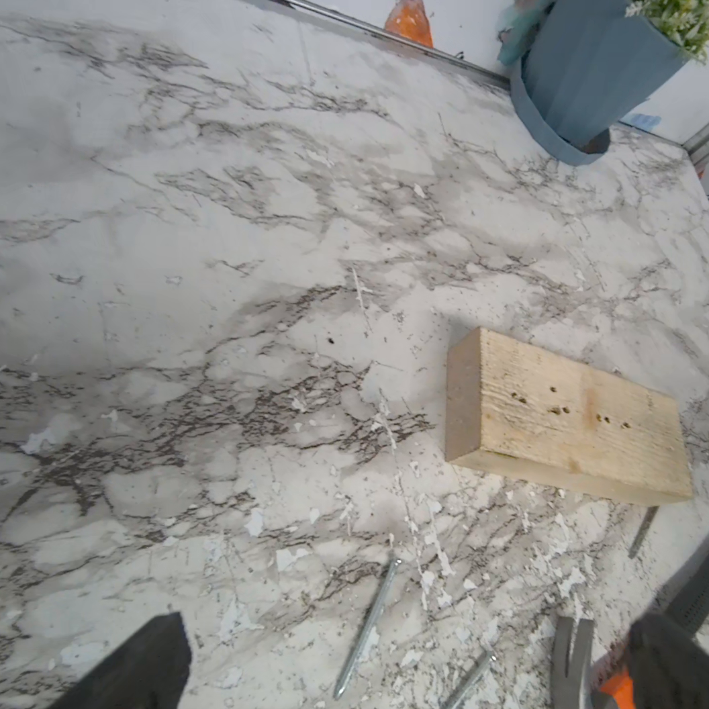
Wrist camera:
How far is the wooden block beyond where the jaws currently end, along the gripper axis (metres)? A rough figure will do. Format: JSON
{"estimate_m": 0.19}
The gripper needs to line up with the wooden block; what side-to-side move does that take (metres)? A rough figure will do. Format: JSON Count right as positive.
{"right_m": 0.10}
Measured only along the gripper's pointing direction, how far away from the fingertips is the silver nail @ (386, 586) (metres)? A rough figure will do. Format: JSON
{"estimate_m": 0.11}
